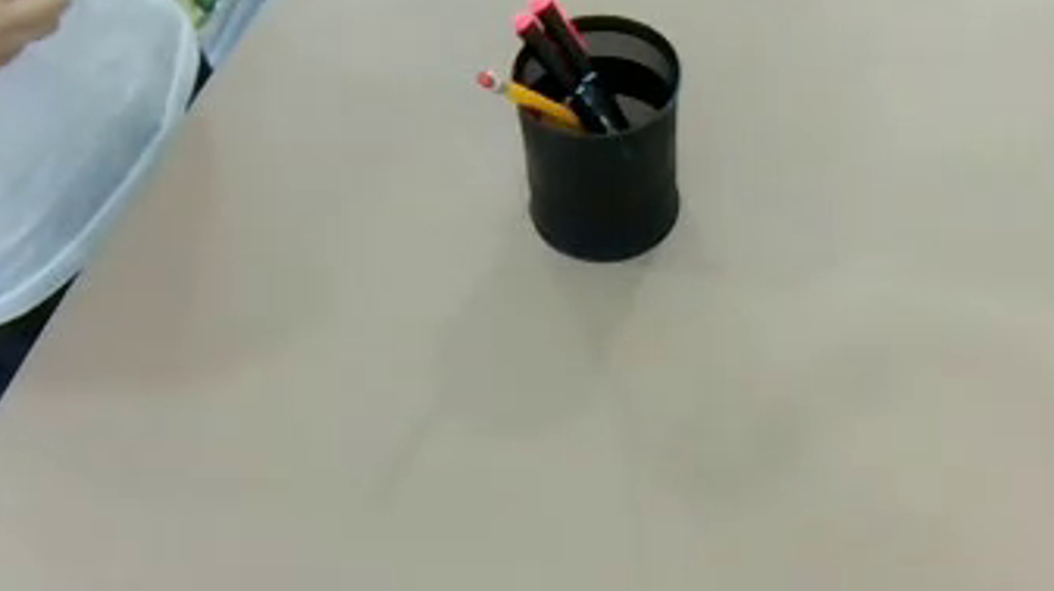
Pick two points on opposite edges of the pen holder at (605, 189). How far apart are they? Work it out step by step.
True size ≈ 12.7 cm
Edge pixels: (596, 261), (602, 17)
Size in the image = √((602 - 596)² + (261 - 17)²) = 244 px
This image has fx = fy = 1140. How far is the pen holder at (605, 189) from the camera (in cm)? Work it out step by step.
Depth = focal length × true size / size in the image = 1140 × 12.7 / 244 = 59.3 cm
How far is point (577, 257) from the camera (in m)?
0.595
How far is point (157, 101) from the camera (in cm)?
82.2
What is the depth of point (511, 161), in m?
0.635
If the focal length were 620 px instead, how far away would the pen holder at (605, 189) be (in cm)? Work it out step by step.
Depth = focal length × true size / size in the image = 620 × 12.7 / 244 = 32.3 cm
